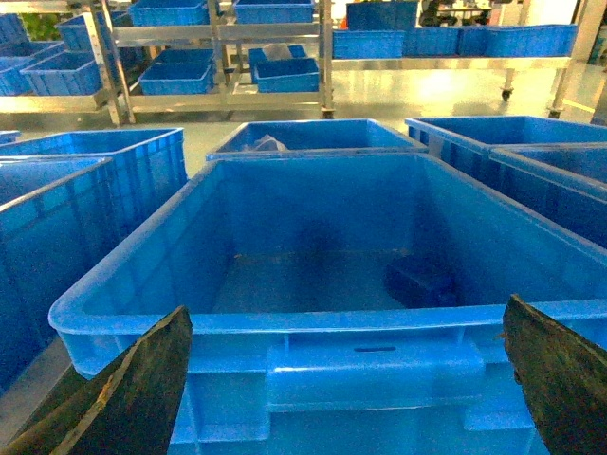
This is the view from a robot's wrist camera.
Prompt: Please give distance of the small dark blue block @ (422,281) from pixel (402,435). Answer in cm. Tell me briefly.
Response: The real-world distance between the small dark blue block @ (422,281) and pixel (402,435) is approximately 24.1 cm.

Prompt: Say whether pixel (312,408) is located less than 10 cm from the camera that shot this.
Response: no

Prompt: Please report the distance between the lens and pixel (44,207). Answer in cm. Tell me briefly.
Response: Pixel (44,207) lies at roughly 42.3 cm from the camera.

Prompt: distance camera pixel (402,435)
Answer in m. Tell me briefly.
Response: The camera is separated from pixel (402,435) by 0.208 m.

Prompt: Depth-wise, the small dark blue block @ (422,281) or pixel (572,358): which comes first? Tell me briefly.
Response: Of the small dark blue block @ (422,281) and pixel (572,358), the shallower in depth is pixel (572,358).

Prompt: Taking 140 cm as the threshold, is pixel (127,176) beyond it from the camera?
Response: no

